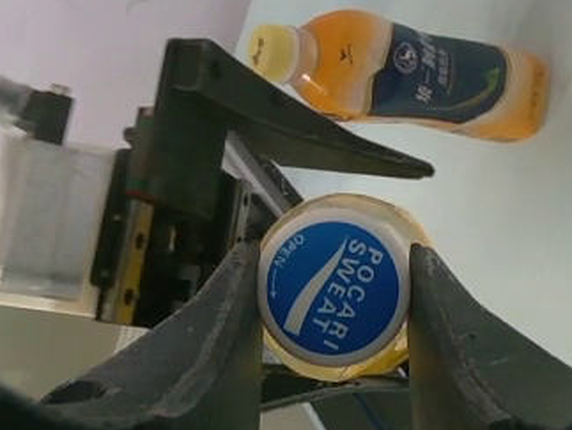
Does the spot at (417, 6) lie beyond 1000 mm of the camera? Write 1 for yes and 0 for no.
0

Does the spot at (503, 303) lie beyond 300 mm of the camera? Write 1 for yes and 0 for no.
1

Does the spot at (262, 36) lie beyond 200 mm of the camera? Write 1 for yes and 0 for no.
1

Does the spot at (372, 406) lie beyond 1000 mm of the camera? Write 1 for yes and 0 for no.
0

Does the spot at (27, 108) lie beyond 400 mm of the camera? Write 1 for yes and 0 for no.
0

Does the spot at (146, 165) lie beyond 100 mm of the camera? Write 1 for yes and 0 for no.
1

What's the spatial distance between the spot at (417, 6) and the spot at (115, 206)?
Somewhere around 434 mm.

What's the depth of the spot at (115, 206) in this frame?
Roughly 232 mm from the viewpoint.

